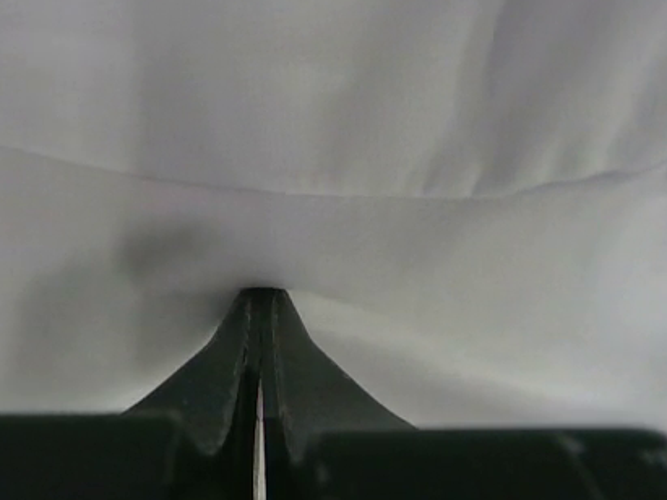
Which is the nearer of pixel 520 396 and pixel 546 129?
pixel 546 129

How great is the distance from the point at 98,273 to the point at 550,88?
110 millimetres

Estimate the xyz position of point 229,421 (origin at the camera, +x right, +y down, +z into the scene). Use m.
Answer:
(-0.013, 0.021, 0.078)

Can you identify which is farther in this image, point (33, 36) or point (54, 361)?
point (54, 361)

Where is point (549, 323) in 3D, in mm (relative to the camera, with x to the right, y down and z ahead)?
(55, 19, 171)

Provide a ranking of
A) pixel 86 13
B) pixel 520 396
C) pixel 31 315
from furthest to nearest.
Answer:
1. pixel 520 396
2. pixel 31 315
3. pixel 86 13

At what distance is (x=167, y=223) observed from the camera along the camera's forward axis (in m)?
0.136

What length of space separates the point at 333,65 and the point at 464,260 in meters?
0.061

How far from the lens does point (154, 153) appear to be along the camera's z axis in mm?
130

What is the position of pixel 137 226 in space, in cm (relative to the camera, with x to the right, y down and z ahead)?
(-4.3, -0.5, 13.6)

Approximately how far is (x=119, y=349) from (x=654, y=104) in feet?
0.439

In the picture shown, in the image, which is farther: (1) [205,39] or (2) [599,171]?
(2) [599,171]

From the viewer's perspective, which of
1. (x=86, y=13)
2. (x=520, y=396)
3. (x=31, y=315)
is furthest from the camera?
(x=520, y=396)

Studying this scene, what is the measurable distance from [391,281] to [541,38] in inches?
2.55

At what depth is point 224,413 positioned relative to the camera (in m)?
0.081

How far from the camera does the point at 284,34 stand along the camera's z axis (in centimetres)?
12.3

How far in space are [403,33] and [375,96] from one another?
14 millimetres

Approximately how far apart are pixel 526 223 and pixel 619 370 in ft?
0.176

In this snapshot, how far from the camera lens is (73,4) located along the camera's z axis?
11.7 centimetres

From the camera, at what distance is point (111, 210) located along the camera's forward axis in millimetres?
134

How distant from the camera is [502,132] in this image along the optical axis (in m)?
0.150

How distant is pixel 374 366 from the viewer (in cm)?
16.8

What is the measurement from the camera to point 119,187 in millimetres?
132
